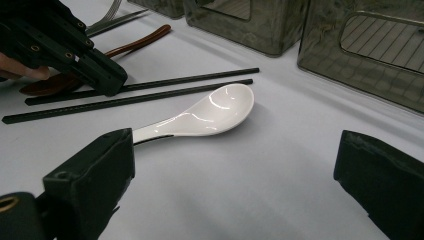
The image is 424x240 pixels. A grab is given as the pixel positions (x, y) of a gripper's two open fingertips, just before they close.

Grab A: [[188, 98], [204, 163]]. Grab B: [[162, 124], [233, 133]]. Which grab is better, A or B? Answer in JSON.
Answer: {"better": "A", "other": "too_narrow"}

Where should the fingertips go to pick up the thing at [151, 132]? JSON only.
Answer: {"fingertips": [[186, 104], [208, 158]]}

